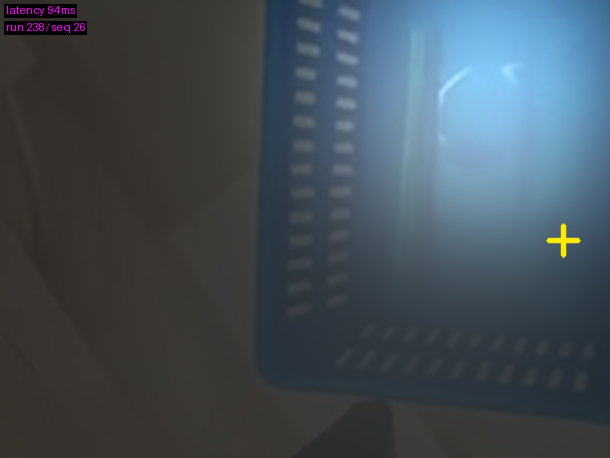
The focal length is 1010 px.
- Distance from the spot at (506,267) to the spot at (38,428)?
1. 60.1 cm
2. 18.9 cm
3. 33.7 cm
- 2. 18.9 cm
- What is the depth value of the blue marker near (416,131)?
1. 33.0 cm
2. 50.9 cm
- 1. 33.0 cm
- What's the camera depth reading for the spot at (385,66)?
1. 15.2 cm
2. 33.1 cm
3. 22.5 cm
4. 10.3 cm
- 2. 33.1 cm
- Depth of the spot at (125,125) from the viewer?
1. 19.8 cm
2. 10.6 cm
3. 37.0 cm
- 3. 37.0 cm
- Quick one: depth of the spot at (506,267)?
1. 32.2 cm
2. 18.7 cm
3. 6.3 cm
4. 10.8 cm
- 1. 32.2 cm
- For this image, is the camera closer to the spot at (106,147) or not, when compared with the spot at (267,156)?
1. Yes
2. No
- 2. No
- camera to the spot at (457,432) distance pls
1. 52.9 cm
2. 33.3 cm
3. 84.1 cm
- 2. 33.3 cm
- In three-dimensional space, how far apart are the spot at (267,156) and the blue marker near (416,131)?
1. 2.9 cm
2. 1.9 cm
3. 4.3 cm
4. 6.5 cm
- 4. 6.5 cm
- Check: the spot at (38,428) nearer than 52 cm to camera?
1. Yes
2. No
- 1. Yes
